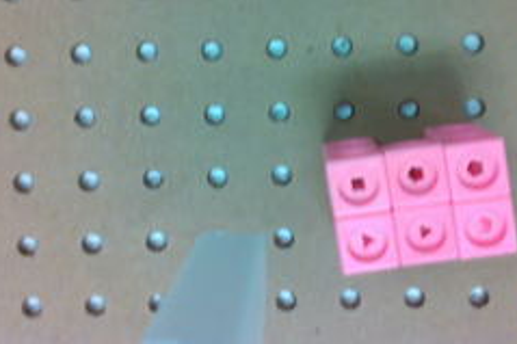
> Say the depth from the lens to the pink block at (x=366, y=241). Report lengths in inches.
9 inches
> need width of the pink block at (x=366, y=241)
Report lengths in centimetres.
2 centimetres
